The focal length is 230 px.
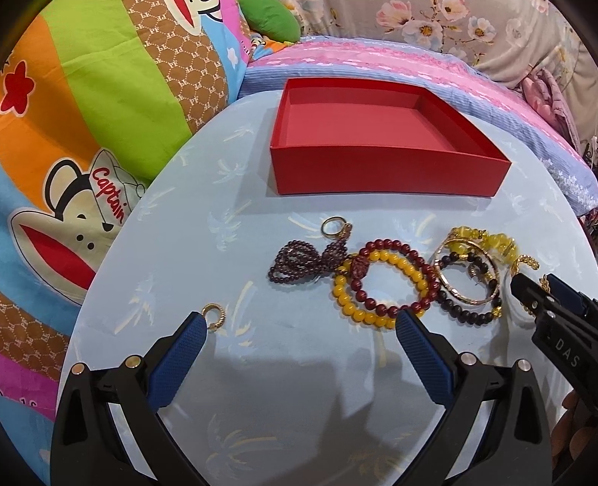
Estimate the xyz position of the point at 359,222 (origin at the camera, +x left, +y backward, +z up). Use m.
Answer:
(-0.048, -0.181, 0.016)

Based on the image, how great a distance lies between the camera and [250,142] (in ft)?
0.875

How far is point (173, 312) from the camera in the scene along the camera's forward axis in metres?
0.144

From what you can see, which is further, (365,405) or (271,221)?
(271,221)

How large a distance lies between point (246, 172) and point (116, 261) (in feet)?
0.531

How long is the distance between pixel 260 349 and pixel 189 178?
198 millimetres

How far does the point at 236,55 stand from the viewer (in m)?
0.373

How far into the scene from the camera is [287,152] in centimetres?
16.4

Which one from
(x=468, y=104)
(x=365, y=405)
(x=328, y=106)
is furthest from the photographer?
(x=468, y=104)

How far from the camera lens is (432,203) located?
0.190 metres

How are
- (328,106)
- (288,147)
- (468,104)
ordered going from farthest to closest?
(468,104), (328,106), (288,147)

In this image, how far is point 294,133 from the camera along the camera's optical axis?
0.890ft

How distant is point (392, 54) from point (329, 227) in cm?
88.7

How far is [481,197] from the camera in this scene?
0.192m

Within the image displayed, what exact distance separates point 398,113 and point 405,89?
0.054 m

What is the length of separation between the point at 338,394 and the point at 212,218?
0.551 feet

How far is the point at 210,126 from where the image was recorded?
314 mm

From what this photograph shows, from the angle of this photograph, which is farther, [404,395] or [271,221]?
[271,221]

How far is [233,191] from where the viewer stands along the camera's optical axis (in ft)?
0.696

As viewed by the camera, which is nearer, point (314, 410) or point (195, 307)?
point (314, 410)

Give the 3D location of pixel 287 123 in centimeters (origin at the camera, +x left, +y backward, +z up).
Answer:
(1.6, -28.1, 16.0)

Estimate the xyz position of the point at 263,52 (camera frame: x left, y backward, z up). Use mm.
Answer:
(107, -528, 582)

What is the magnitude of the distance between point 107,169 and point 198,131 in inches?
6.39
